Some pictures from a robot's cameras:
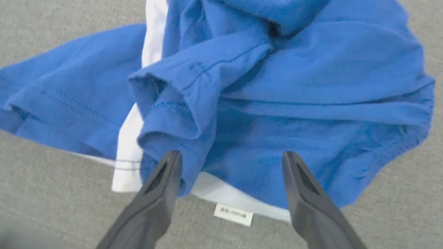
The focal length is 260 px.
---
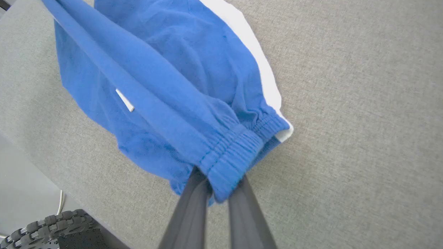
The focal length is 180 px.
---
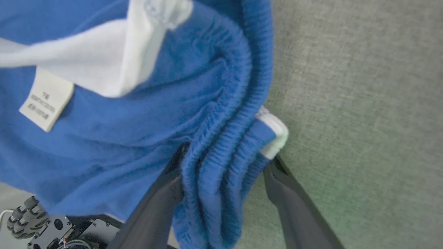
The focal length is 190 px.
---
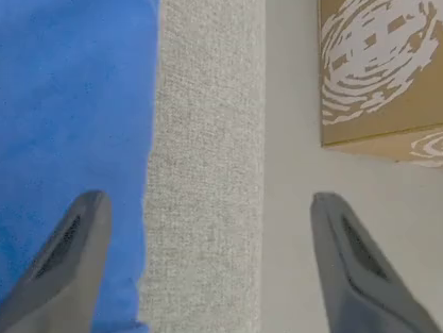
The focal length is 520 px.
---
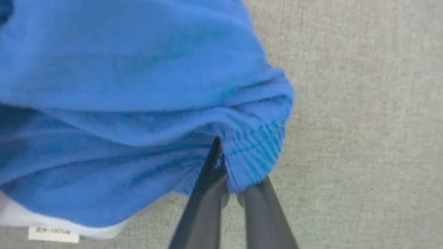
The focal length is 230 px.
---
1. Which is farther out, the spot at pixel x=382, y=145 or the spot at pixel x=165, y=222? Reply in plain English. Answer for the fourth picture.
For the spot at pixel x=382, y=145 versus the spot at pixel x=165, y=222, the deeper object is the spot at pixel x=382, y=145.
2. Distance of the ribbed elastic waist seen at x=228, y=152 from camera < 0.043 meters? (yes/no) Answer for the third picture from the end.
No.
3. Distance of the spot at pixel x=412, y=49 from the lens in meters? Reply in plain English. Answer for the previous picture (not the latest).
From where the picture was taken, the spot at pixel x=412, y=49 is about 0.740 meters away.
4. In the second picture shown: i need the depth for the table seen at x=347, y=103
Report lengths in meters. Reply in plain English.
The depth of the table seen at x=347, y=103 is 0.163 meters.
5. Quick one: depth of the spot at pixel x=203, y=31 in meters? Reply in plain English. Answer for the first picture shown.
The camera is separated from the spot at pixel x=203, y=31 by 0.157 meters.
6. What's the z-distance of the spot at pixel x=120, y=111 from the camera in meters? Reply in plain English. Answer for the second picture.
The camera's distance to the spot at pixel x=120, y=111 comes out to 0.167 meters.
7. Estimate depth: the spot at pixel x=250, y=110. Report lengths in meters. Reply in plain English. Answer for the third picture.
The spot at pixel x=250, y=110 appears at a camera distance of 0.076 meters.
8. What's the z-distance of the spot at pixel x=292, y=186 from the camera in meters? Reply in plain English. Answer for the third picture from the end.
The photo places the spot at pixel x=292, y=186 at a depth of 0.072 meters.
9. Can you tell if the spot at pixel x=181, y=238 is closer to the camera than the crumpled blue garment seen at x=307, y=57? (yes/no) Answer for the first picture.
No.
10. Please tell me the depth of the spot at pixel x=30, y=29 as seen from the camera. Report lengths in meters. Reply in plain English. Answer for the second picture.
The estimated depth of the spot at pixel x=30, y=29 from the camera is 0.269 meters.
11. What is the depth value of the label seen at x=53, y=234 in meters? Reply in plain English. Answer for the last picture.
The distance from the camera to the label seen at x=53, y=234 is 0.133 meters.
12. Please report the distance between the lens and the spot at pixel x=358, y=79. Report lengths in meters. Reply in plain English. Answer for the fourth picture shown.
Measured from the camera, the spot at pixel x=358, y=79 is 0.809 meters away.
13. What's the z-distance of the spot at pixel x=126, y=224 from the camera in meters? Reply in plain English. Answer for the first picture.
The spot at pixel x=126, y=224 appears at a camera distance of 0.077 meters.
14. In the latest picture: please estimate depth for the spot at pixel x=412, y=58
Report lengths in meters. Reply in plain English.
The camera sees the spot at pixel x=412, y=58 at a depth of 0.149 meters.
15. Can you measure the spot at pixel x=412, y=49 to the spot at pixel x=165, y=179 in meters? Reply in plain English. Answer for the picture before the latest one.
The spot at pixel x=412, y=49 and the spot at pixel x=165, y=179 sit about 0.645 meters from each other.
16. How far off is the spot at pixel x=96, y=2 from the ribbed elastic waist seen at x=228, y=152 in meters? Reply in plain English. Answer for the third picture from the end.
As the crow flies, the ribbed elastic waist seen at x=228, y=152 to the spot at pixel x=96, y=2 is 0.087 meters.
